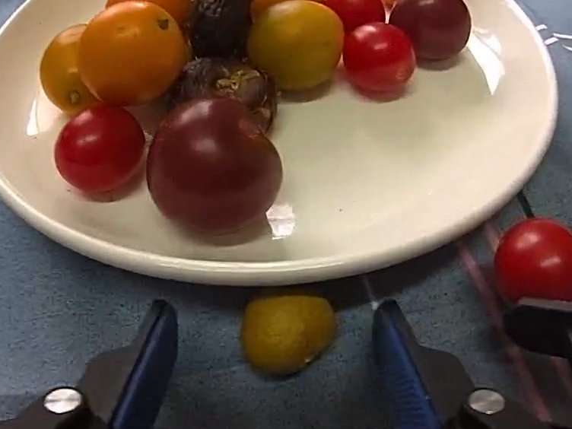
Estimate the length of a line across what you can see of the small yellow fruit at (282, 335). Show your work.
Physical size ≈ 2.5 cm
Edges: (239, 335), (334, 335)
Size in the image = 334 - 239 = 95 px
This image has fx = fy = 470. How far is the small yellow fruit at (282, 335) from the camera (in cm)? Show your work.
Depth = focal length × physical size / size in the image = 470 × 2.5 / 95 = 12.4 cm
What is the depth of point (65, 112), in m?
0.185
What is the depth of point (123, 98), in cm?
15.0
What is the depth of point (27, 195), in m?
0.130
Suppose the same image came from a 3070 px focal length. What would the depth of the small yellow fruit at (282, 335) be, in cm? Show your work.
Depth = focal length × physical size / size in the image = 3070 × 2.5 / 95 = 80.8 cm
